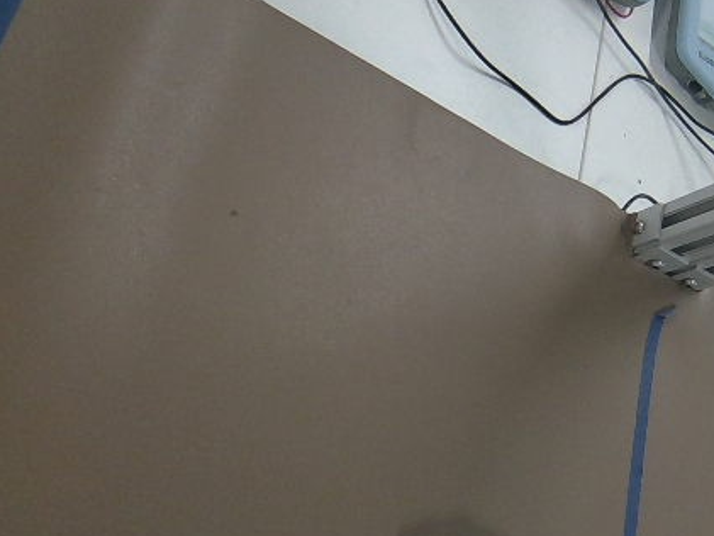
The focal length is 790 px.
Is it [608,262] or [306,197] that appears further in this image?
[608,262]

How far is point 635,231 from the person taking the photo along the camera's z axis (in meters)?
0.50

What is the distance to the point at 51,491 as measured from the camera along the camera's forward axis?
1.015ft

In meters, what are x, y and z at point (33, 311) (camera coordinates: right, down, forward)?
(-0.130, 0.018, 0.325)

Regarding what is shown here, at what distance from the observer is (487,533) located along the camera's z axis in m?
0.40

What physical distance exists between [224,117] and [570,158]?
0.36 m

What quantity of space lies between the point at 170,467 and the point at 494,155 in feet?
0.84

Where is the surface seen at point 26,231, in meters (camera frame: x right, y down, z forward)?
(-0.134, -0.014, 0.332)

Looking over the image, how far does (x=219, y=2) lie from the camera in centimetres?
40.4

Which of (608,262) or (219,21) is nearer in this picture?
(219,21)

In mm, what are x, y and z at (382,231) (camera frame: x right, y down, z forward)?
(13, -19, 415)

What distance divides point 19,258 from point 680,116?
620 mm

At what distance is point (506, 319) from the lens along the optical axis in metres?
0.44

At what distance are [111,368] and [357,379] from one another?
0.12 m

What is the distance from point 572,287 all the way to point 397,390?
143mm

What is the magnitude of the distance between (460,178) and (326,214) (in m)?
0.09

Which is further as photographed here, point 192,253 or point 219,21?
point 219,21

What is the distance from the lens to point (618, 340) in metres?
0.48

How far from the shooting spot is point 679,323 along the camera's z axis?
0.51 meters

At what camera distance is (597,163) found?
669 millimetres

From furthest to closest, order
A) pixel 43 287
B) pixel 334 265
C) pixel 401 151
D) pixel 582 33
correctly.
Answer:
pixel 582 33
pixel 401 151
pixel 334 265
pixel 43 287

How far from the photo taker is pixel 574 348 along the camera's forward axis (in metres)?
0.46

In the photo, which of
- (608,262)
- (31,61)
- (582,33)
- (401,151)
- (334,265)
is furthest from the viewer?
(582,33)
